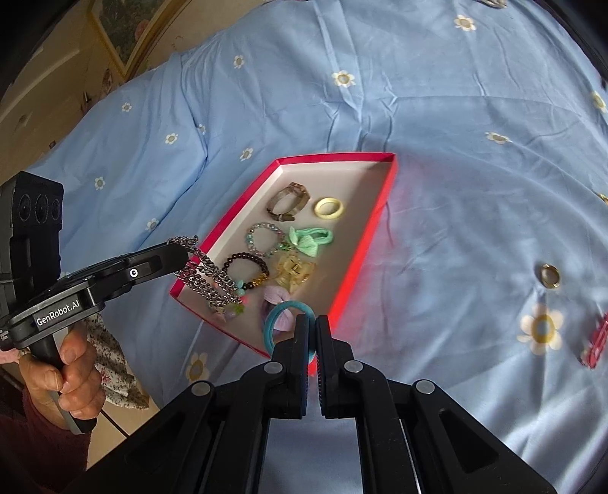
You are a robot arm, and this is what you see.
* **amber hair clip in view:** yes
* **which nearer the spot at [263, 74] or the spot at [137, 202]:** spot at [263, 74]
